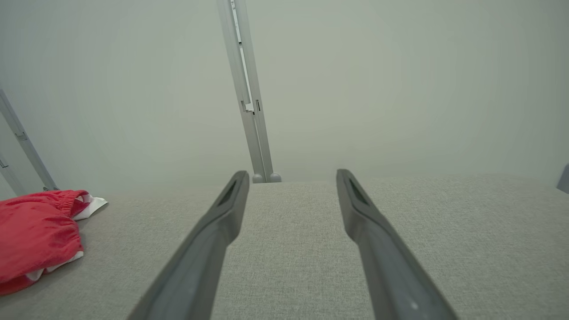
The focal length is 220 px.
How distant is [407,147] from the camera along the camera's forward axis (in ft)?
2.204

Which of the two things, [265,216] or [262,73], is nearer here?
[265,216]

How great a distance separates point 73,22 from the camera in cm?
67.6

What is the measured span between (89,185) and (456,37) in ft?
4.690

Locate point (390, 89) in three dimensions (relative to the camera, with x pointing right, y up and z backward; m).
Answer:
(0.299, 0.196, -0.615)

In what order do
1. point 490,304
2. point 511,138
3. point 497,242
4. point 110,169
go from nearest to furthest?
point 490,304
point 497,242
point 511,138
point 110,169

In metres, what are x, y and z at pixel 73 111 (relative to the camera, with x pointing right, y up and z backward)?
(-0.806, 0.183, -0.809)

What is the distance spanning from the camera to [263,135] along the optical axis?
2.416 feet

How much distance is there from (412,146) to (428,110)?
11.2 centimetres

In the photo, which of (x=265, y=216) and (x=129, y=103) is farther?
(x=129, y=103)

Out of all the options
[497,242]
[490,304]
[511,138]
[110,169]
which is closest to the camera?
[490,304]

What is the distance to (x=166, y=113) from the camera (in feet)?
2.483

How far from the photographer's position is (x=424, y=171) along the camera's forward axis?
2.272 ft

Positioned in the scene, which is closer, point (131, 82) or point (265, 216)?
point (265, 216)

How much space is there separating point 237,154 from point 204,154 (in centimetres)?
12.6

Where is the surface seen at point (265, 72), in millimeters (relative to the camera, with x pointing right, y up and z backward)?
(-57, 258, -653)

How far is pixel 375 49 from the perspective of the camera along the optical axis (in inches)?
22.90

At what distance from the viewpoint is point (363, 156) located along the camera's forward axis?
0.707 meters

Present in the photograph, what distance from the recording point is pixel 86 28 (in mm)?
677

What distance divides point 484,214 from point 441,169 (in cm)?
43.4

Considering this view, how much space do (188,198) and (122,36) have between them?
606mm

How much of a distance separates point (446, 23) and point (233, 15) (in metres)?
0.557

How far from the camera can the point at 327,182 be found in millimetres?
468
